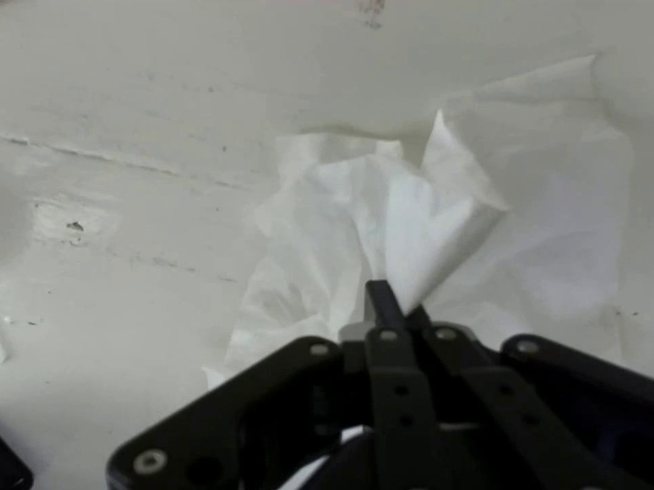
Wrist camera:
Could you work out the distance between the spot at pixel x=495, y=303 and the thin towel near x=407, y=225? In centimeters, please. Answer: 4.9 cm
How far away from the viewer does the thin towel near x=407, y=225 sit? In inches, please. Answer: 6.2 in
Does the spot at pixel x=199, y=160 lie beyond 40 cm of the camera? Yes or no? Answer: no
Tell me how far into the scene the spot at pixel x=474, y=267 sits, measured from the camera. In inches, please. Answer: 6.8 in
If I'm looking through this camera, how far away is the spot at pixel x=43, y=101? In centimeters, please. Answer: 17.9 cm
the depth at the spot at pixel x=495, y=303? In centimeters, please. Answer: 17.9 cm
